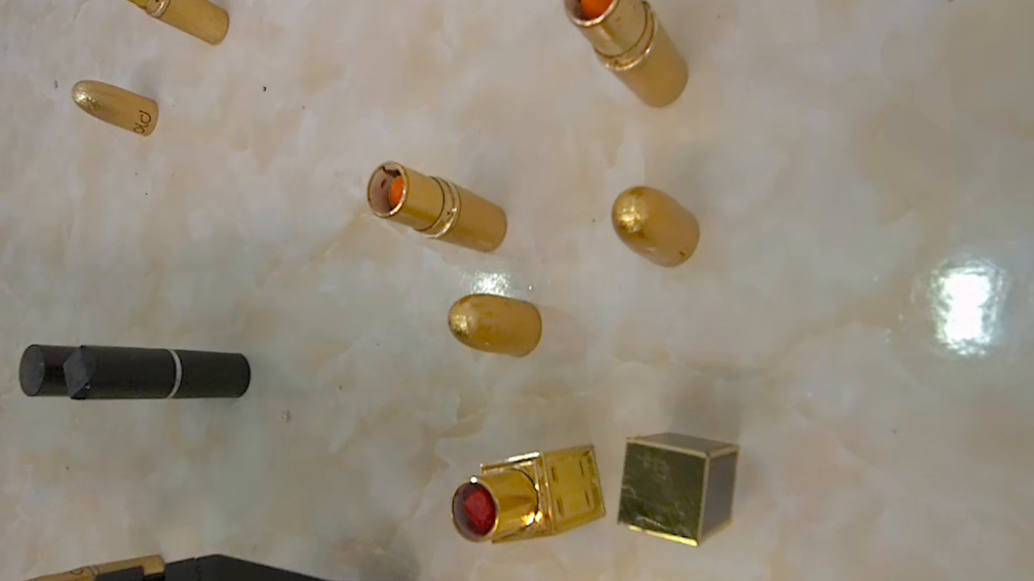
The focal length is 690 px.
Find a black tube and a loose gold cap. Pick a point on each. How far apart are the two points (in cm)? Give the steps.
Black tube: at (137, 373), depth: about 27.9 cm
Loose gold cap: at (114, 110), depth: about 36.0 cm
Gap in the image plane: about 13.5 cm
Depth gap = 36.0 - 27.9 = 8.1 cm
Straight-line distance = sqrt(gap in the image plane^2 + depth gap^2) = sqrt(13.5^2 + 8.1^2) = 15.7 cm
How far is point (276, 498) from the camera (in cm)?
30.9
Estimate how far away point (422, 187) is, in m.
0.215
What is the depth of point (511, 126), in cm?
25.8
